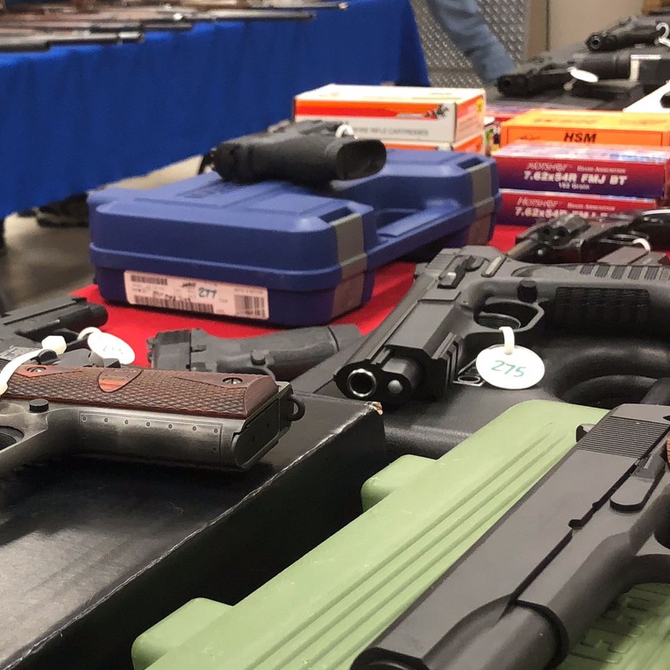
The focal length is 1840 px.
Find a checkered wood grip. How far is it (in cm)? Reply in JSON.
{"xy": [146, 389], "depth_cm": 57.4}
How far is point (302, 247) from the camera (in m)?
0.854
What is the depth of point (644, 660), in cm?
43.8
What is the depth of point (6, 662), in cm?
46.4
